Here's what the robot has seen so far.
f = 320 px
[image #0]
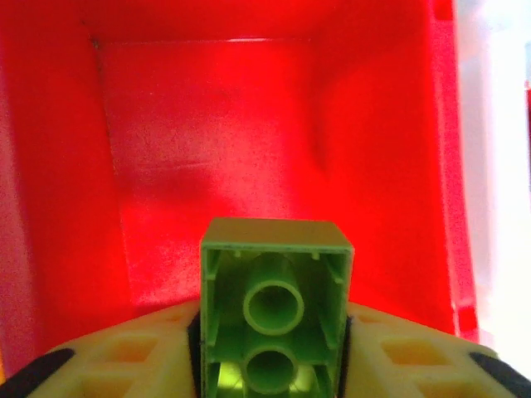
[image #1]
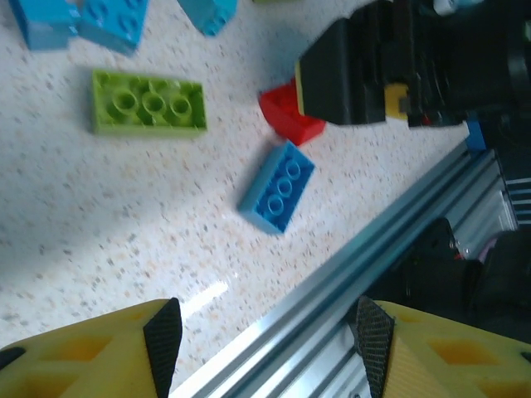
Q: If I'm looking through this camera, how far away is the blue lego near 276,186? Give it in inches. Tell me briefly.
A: Close to 9.1 inches.
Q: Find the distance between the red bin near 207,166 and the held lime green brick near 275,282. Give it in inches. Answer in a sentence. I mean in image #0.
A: They're about 3.5 inches apart.
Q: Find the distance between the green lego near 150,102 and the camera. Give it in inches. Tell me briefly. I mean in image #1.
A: 7.5 inches from the camera.
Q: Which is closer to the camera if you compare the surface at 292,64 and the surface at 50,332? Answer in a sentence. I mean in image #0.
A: The closer one is the surface at 50,332.
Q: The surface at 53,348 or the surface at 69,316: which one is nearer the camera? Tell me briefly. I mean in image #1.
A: Looks like the surface at 53,348.
